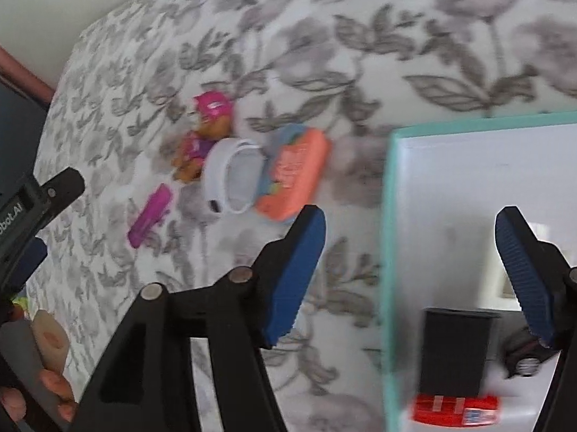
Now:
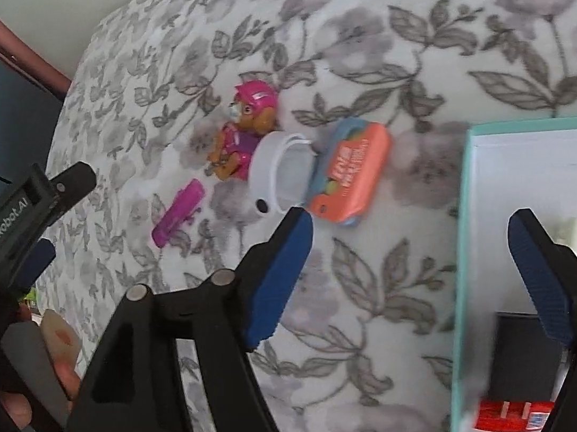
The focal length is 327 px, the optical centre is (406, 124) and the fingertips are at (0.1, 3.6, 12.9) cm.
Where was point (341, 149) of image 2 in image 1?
[283, 153]
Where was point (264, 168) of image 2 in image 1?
[216, 172]
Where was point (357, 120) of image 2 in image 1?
[299, 126]
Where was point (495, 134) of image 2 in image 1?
[425, 135]
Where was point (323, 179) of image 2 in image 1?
[268, 181]
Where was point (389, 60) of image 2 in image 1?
[332, 67]
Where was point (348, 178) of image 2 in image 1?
[290, 179]
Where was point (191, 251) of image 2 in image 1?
[162, 251]
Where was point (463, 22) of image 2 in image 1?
[403, 27]
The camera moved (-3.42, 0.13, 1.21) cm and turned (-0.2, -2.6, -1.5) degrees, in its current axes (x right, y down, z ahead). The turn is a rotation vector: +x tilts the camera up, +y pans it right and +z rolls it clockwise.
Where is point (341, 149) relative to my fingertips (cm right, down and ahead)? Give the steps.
Match in image 1: (283, 153)
Lens distortion: too large to triangulate
Depth by eye ~ 21.0 cm
Right of the camera = (x - centre x) * depth / focal length = (341 - 406) * 21.0 / 327 = -4.2 cm
Down from the camera = (y - centre y) * depth / focal length = (149 - 124) * 21.0 / 327 = 1.6 cm
Offset = (right, down, depth) - fingertips = (-4.2, 1.6, 21.0) - (0.1, 3.6, 12.9) = (-4.3, -2.0, 8.1) cm
Would the fingertips close on that exact spot? no
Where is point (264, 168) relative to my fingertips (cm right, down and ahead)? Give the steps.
Match in image 1: (216, 172)
Lens distortion: too large to triangulate
Depth by eye ~ 18.7 cm
Right of the camera ~ -8.8 cm
Down from the camera ~ 2.7 cm
Offset = (right, down, depth) - fingertips = (-8.8, 2.7, 18.7) - (0.1, 3.6, 12.9) = (-8.9, -0.9, 5.8) cm
Would the fingertips close on that exact spot? no
